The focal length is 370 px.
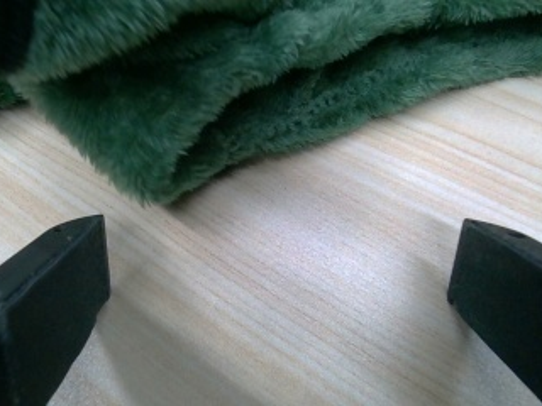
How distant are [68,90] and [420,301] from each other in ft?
0.34

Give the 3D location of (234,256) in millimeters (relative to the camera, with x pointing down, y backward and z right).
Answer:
(15, -103, -10)

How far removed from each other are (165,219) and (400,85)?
8.9cm

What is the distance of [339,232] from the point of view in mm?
109

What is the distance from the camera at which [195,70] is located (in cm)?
8.7

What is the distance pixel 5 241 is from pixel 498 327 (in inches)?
4.89

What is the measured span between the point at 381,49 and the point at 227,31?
62 millimetres

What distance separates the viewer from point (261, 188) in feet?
0.37

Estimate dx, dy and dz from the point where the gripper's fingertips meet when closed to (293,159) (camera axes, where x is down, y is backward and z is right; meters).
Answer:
(-0.020, -0.007, 0.007)

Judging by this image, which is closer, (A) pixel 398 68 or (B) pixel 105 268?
(B) pixel 105 268

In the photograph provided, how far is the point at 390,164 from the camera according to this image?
121mm

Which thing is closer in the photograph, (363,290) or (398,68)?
(363,290)

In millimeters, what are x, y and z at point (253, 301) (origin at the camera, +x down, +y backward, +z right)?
(26, -98, -5)

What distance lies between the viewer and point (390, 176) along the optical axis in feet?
0.39

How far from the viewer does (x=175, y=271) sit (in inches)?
3.93

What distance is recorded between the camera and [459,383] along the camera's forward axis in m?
0.09

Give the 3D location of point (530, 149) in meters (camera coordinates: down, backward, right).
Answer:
(-0.018, -0.128, 0.085)

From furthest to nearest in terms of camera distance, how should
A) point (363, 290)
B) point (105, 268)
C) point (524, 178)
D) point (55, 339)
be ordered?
point (524, 178) > point (363, 290) > point (105, 268) > point (55, 339)

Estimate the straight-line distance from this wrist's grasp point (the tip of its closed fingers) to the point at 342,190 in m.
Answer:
0.03

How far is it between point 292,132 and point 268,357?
0.07 metres

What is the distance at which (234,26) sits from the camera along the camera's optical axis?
0.09 meters

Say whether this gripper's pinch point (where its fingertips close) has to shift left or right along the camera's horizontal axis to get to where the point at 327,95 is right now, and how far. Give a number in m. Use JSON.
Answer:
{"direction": "right", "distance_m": 0.018}

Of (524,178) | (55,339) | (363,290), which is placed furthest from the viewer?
(524,178)

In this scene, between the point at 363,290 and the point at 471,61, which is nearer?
the point at 363,290

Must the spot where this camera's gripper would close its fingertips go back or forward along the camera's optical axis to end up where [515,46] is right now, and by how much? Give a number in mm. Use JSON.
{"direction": "forward", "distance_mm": 25}

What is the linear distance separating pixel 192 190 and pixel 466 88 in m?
0.11

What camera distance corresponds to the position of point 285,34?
0.297ft
